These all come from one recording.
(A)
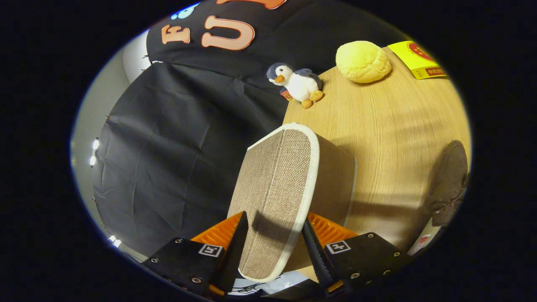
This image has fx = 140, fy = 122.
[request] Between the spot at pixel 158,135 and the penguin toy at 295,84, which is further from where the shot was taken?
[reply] the spot at pixel 158,135
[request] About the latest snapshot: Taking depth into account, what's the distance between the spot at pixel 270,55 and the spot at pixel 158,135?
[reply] around 86.9 centimetres
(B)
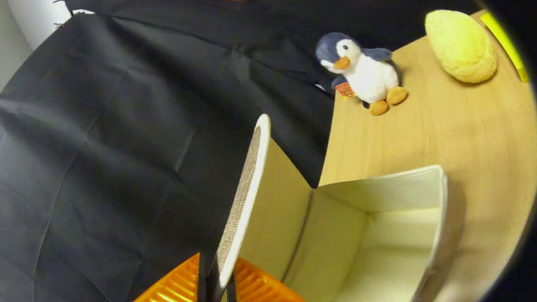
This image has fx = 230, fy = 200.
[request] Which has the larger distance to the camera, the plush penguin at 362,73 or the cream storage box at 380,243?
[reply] the plush penguin
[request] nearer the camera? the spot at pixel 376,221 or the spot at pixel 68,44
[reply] the spot at pixel 376,221
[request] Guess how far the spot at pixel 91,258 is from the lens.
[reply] around 51.6 centimetres
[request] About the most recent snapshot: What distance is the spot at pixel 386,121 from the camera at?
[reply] around 47.9 centimetres
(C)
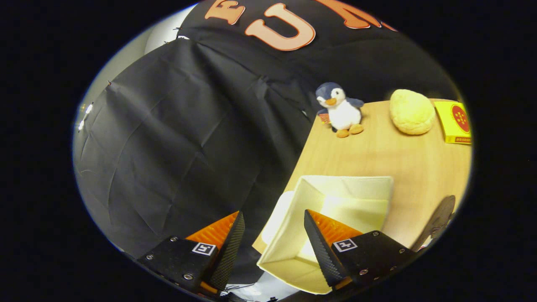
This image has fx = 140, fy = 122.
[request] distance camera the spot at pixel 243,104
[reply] around 77.2 centimetres
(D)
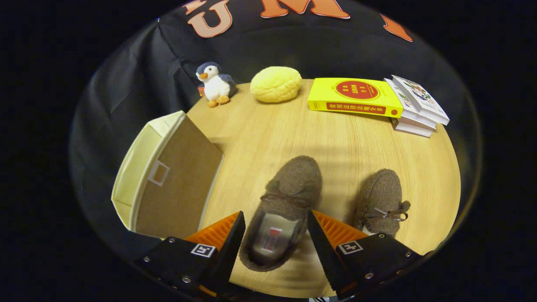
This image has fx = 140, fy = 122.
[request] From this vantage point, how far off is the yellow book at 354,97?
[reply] around 29.1 centimetres
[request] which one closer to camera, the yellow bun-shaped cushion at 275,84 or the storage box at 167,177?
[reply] the storage box
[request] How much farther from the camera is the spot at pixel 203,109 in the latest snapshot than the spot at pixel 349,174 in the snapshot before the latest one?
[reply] 18.9 centimetres
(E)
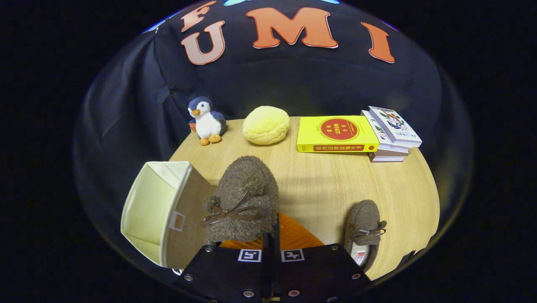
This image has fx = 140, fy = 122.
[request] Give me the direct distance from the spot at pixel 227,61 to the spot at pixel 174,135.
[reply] around 67.8 centimetres
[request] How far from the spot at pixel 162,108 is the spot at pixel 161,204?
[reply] around 76.0 centimetres
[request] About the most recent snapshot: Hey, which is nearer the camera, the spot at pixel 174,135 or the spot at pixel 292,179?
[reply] the spot at pixel 292,179
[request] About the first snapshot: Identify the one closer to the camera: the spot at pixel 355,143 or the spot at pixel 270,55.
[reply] the spot at pixel 355,143
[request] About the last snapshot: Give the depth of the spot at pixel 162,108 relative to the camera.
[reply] around 63.7 centimetres
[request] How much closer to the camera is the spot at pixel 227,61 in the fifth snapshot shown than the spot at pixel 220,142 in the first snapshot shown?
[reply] 32.5 centimetres
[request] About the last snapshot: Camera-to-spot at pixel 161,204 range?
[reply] around 28.0 centimetres
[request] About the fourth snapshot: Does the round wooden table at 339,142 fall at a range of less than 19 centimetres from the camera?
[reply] nope
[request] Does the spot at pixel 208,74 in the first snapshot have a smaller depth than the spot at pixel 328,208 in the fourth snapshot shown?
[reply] nope
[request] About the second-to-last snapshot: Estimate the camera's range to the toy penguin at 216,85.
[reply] around 47.7 centimetres
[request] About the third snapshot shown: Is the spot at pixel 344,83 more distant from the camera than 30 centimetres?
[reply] yep
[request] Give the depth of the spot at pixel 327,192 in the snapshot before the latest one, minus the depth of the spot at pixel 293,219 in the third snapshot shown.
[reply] -3.6 centimetres
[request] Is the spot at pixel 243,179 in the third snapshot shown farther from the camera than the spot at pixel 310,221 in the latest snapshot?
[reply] yep
